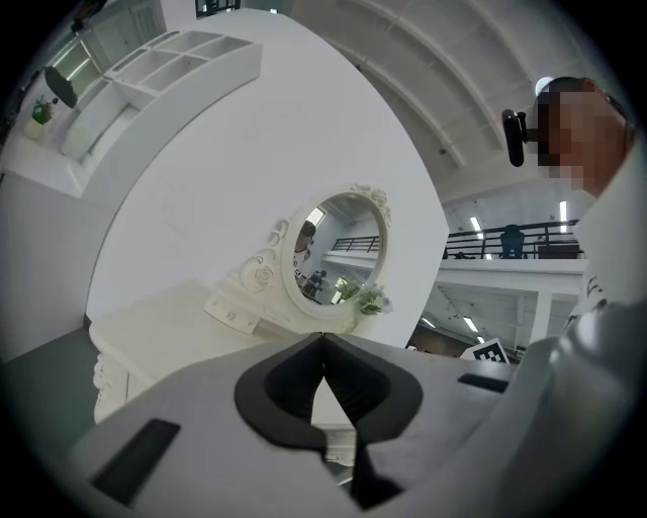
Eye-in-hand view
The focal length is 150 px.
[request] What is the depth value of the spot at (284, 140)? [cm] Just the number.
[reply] 64.1
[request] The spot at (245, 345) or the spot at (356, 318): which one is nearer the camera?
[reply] spot at (245, 345)
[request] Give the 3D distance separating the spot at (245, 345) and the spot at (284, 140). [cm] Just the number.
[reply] 90.4
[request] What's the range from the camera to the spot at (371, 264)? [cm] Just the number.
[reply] 80.1
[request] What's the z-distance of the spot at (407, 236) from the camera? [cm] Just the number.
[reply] 87.7
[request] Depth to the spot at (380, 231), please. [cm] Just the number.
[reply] 80.4
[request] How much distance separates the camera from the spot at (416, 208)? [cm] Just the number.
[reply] 92.3
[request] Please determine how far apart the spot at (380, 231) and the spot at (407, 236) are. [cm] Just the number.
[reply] 22.7
